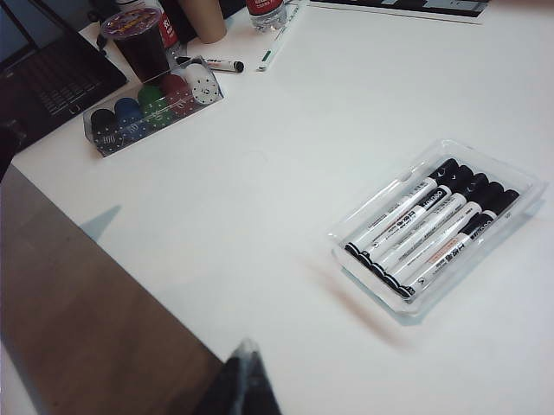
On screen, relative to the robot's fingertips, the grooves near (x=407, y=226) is higher.
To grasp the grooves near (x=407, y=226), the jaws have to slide right.
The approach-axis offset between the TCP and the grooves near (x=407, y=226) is 23 cm.
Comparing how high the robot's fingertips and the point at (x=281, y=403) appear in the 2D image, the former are higher.
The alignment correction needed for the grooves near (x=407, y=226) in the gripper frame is 12 cm right and 12 cm down.
